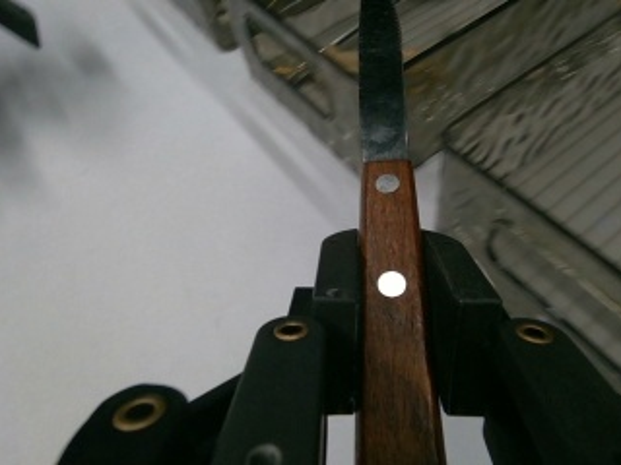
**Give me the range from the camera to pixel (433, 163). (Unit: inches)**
About 9.4 inches

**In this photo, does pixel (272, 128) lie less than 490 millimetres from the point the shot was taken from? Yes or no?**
Yes

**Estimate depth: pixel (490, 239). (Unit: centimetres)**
About 16.2 centimetres

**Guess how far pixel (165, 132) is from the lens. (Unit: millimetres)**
About 295 millimetres

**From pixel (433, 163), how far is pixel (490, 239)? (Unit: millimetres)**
About 89 millimetres

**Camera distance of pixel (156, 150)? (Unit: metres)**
About 0.287 metres

